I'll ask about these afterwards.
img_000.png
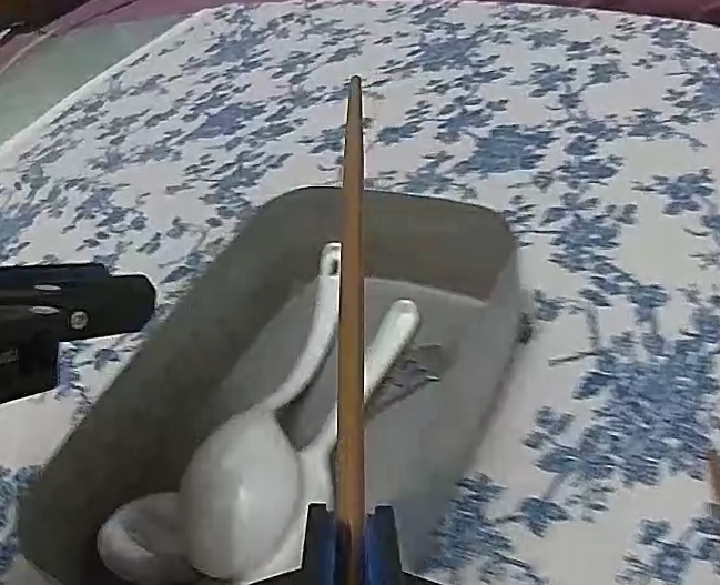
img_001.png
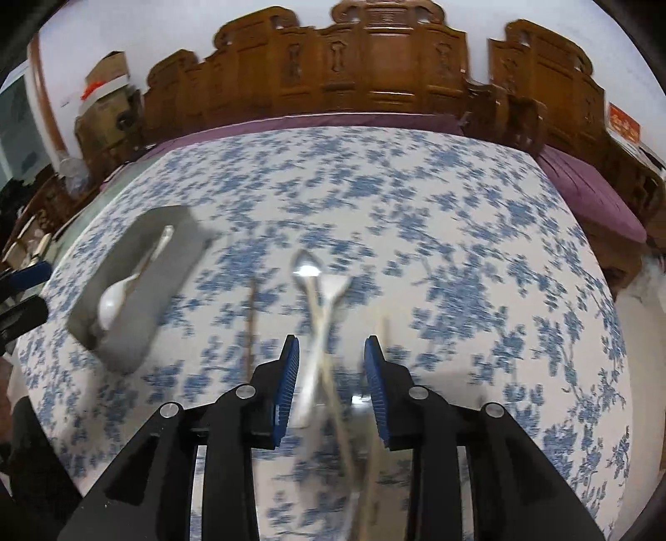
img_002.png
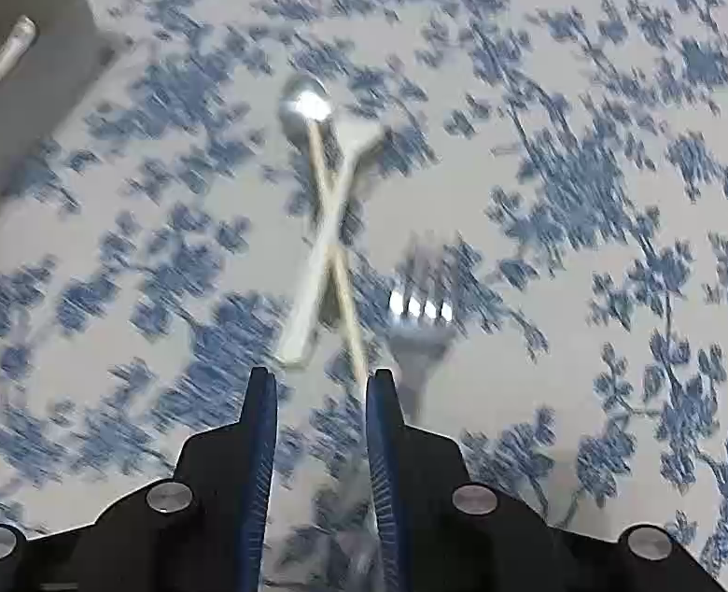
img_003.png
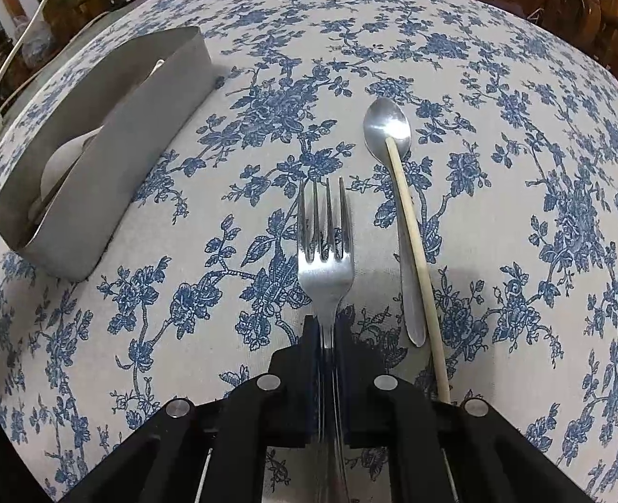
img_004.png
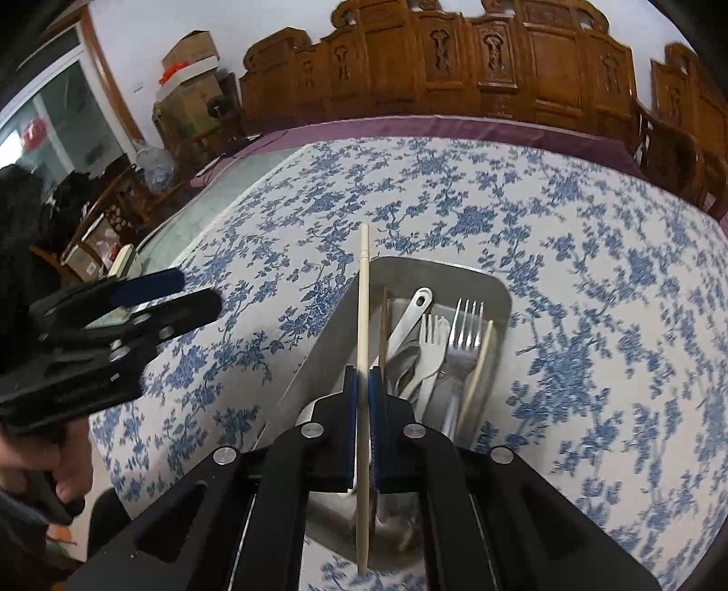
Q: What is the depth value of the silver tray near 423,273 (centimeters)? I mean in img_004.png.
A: Roughly 22.9 cm.
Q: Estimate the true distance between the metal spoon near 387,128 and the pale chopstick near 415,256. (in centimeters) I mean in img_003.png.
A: approx 7.8 cm
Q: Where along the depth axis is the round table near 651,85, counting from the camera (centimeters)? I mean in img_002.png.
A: Roughly 33.2 cm from the viewpoint.
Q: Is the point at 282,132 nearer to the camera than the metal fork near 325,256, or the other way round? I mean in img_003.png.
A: The metal fork near 325,256 is the nearer one.
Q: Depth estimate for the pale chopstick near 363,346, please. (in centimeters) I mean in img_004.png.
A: The pale chopstick near 363,346 sits about 13.2 cm away.
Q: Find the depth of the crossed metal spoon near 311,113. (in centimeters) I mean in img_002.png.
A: Its depth is about 29.0 cm.
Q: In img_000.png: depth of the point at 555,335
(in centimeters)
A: The camera is 29.6 cm from the point at 555,335.
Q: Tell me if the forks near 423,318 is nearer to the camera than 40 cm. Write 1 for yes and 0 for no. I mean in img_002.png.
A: 1
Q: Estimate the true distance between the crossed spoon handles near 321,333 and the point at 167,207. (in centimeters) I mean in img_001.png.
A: 26.9 cm or so.
